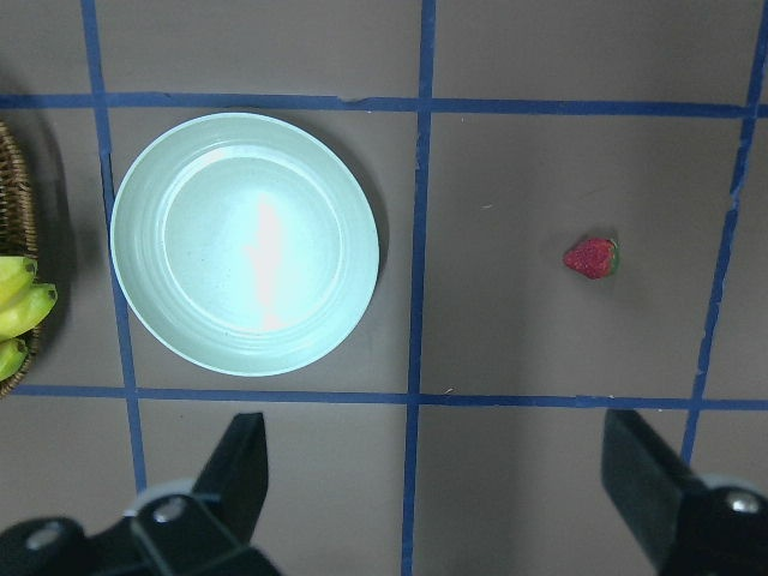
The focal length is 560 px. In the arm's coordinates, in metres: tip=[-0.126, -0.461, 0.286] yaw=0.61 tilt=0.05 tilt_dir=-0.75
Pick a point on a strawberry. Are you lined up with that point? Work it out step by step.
Strawberry: at (593, 257)
Spot straight below the gripper: (412, 244)
Offset right in the image ≈ 0.131 m
Offset up in the image ≈ -0.008 m
Image right, in the arm's axes = (cos(yaw), sin(yaw)) = (cos(0.61), sin(0.61)) = (0.820, 0.573)
Image up, in the arm's axes = (-sin(yaw), cos(yaw)) = (-0.573, 0.820)
Move = offset right × image right + offset up × image up = 0.131 × (0.820, 0.573) + (-0.008) × (-0.573, 0.820) = (0.112, 0.069) m
Goal = tip + move = (-0.126, -0.461) + (0.112, 0.069) = (-0.014, -0.392) m
Distance to move = √(0.112² + 0.069²) = 0.132 m
Lined up (within 0.02 m)? 0.132 ≥ 0.02, so no
